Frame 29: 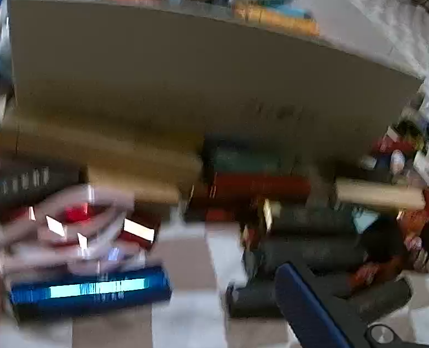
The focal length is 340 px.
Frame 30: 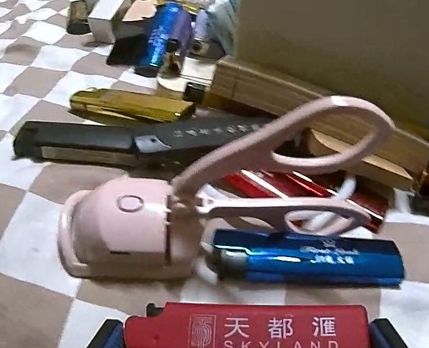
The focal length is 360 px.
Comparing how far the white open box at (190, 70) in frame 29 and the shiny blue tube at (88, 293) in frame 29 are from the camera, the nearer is the shiny blue tube.
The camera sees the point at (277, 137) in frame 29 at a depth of 257 mm.
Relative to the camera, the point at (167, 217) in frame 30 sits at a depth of 126 mm.
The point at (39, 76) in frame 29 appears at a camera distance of 170 mm.
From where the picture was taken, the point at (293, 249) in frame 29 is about 193 mm away.
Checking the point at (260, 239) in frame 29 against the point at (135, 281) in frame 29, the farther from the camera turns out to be the point at (260, 239) in frame 29.
